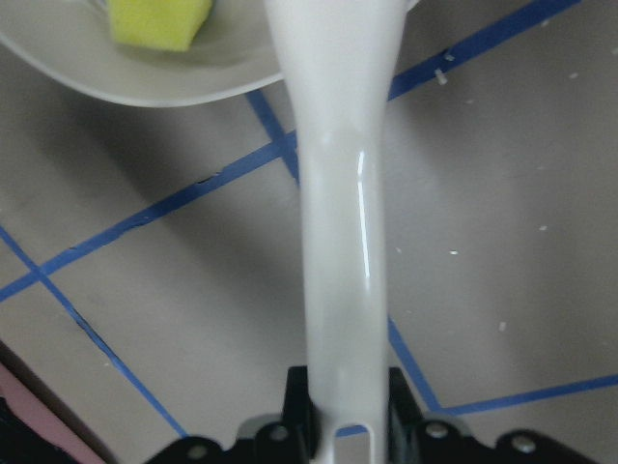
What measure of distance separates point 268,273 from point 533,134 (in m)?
0.181

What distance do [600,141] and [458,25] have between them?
92 mm

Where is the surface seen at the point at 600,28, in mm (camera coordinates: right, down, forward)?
(130, -92, 199)

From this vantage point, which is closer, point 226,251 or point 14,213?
point 226,251

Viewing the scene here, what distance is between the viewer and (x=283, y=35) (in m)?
0.121

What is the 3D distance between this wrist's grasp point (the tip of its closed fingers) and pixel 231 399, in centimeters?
25.5

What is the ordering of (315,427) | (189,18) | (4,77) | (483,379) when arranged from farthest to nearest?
(483,379), (4,77), (189,18), (315,427)

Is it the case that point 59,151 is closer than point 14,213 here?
Yes

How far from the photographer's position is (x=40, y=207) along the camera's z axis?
32.2 cm

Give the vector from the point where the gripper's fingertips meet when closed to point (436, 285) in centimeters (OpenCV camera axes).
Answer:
(6.8, -2.5, 12.5)

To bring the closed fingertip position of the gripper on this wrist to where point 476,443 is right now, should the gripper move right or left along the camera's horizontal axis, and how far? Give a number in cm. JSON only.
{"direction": "right", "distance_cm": 2.9}

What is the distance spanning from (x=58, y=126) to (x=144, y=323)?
162 millimetres

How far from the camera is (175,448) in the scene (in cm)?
10.6

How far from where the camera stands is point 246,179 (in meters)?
0.275

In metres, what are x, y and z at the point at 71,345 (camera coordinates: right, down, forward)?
(-0.210, 0.099, 0.395)

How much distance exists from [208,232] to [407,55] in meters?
0.166

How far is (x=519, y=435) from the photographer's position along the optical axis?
4.20 inches

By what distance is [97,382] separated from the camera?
415 mm

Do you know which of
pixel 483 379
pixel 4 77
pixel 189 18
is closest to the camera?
pixel 189 18

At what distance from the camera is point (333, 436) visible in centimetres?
12.9

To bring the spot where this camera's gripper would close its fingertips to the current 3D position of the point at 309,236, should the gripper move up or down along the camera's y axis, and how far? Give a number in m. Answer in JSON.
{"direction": "up", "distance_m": 0.057}

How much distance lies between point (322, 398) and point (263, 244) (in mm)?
176

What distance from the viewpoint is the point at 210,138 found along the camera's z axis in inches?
10.50

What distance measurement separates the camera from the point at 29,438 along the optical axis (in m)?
0.416

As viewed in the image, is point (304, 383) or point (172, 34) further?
point (172, 34)

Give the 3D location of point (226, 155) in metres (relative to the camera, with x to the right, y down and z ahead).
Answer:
(-0.050, -0.047, 0.270)

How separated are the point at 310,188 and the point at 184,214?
0.636ft
